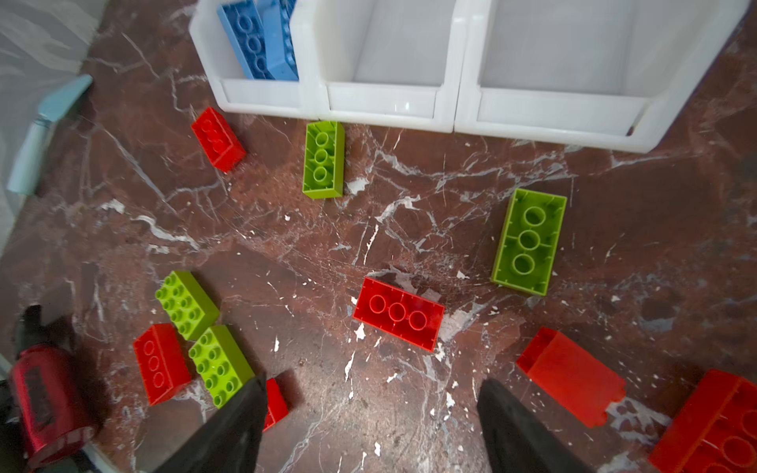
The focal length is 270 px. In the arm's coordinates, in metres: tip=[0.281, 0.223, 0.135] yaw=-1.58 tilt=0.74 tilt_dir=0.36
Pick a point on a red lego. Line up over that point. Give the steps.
Red lego: at (390, 309)
Going straight down, the gripper lands at: (411, 344)
Gap right in the picture: about -0.015 m
Gap up in the picture: about 0.023 m
Picture right, in the arm's axes = (cos(yaw), sin(yaw)) = (cos(-1.58), sin(-1.58)) = (-0.009, -1.000)
Picture up, in the arm's axes = (-sin(yaw), cos(yaw)) = (1.000, -0.009)
Move = gap right * picture right + gap up * picture up = -0.015 * (-0.009, -1.000) + 0.023 * (1.000, -0.009) = (0.023, 0.015) m
Goal = tip + move = (0.281, 0.223) + (0.023, 0.015) = (0.304, 0.238) m
Length of the move = sqrt(0.023^2 + 0.015^2) = 0.027 m
Already lined up (within 0.02 m)? 0.027 >= 0.02, so no
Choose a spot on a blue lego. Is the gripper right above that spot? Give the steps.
Blue lego: at (240, 18)
Going straight down, the gripper lands at: (411, 344)
Gap right in the picture: about -0.142 m
Gap up in the picture: about 0.272 m
Picture right, in the arm's axes = (cos(yaw), sin(yaw)) = (cos(-1.58), sin(-1.58)) = (-0.009, -1.000)
Picture up, in the arm's axes = (-sin(yaw), cos(yaw)) = (1.000, -0.009)
Move = gap right * picture right + gap up * picture up = -0.142 * (-0.009, -1.000) + 0.272 * (1.000, -0.009) = (0.273, 0.140) m
Goal = tip + move = (0.281, 0.223) + (0.273, 0.140) = (0.554, 0.363) m
Length of the move = sqrt(0.273^2 + 0.140^2) = 0.307 m
Lined up (within 0.02 m)? 0.307 >= 0.02, so no
